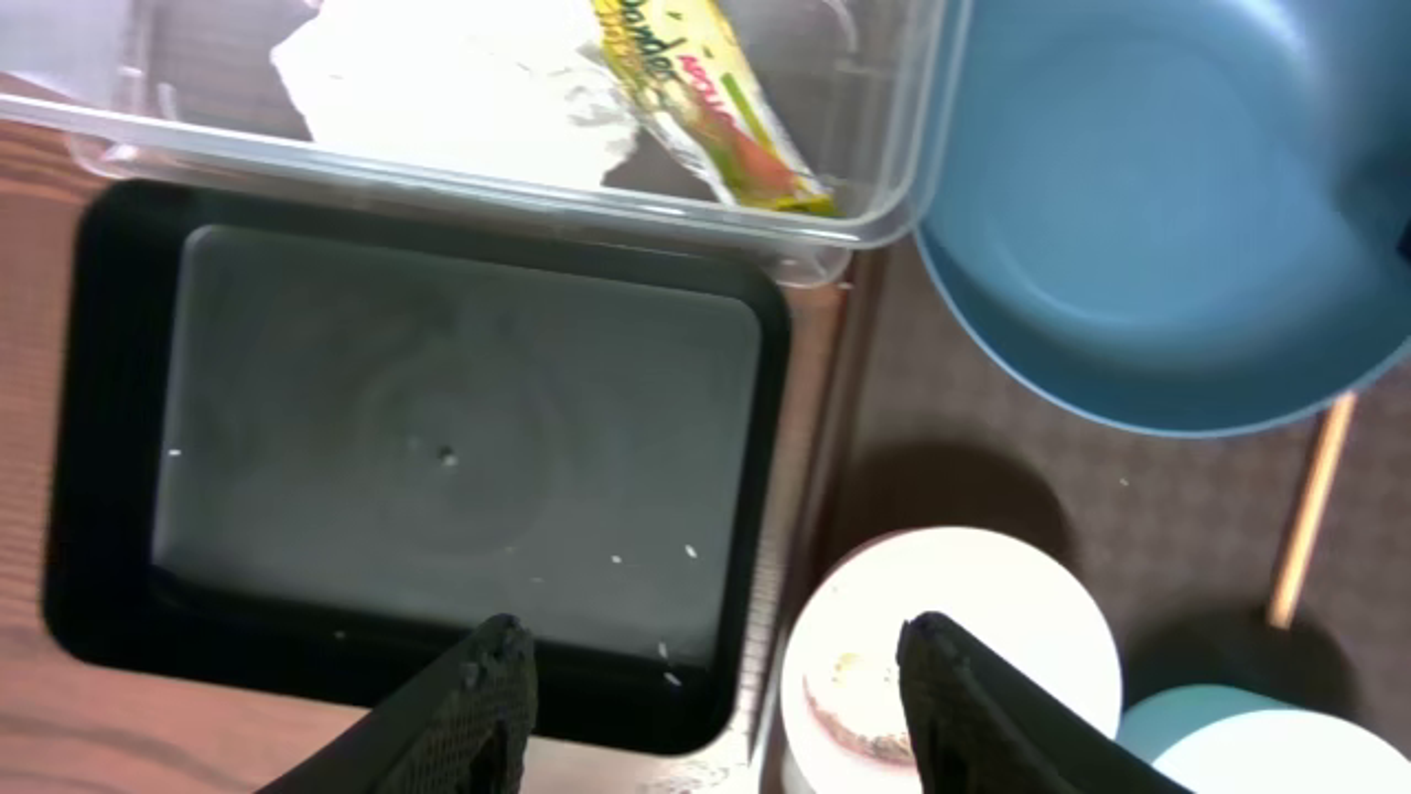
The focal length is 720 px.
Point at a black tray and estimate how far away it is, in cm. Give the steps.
Pixel: (419, 426)
Edges: (62, 422), (759, 515)
Apparent span = √((759 - 62)² + (515 - 422)²) = 703 px
Physical span ≈ 27.3 cm
Depth = focal length × physical span / apparent span = 720 × 27.3 / 703 = 28.0 cm
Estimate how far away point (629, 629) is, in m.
0.306
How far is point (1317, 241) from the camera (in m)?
0.277
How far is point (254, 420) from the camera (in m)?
0.307
